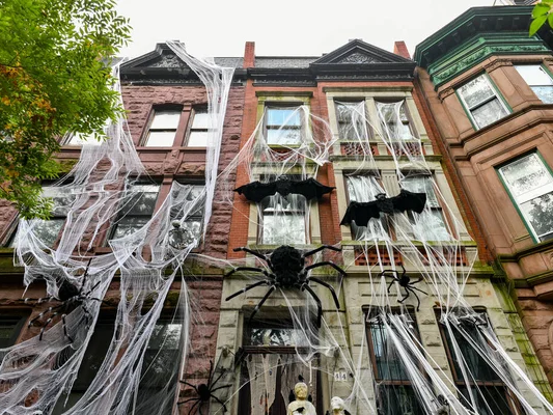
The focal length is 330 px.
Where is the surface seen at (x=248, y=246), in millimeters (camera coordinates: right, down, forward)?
(-709, 980, 8405)

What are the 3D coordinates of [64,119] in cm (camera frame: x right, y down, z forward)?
(-414, -171, 650)

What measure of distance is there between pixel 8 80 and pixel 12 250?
4641 mm

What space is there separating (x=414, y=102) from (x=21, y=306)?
1305cm

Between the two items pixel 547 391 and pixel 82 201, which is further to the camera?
pixel 82 201

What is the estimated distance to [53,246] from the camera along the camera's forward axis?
850 centimetres

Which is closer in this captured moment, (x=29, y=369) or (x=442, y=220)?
(x=29, y=369)

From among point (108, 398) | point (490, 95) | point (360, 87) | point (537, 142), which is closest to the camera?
point (108, 398)

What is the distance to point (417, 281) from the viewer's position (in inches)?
294

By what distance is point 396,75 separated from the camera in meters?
12.9

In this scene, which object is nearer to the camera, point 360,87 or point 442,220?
point 442,220

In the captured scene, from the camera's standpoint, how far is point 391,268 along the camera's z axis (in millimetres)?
7704

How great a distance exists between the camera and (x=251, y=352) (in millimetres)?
7058

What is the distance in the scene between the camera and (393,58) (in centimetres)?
1327

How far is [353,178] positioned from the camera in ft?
32.5

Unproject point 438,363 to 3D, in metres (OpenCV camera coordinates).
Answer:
(3.23, 3.12, 6.67)

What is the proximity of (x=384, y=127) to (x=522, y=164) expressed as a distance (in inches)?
154

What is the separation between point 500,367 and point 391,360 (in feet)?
6.63

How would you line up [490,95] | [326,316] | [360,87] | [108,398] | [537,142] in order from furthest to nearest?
[360,87] → [490,95] → [537,142] → [326,316] → [108,398]

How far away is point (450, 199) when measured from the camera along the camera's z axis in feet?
30.0

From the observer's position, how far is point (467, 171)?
9.62 m

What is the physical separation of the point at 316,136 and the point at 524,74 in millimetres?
6839

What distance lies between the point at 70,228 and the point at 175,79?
7842 millimetres
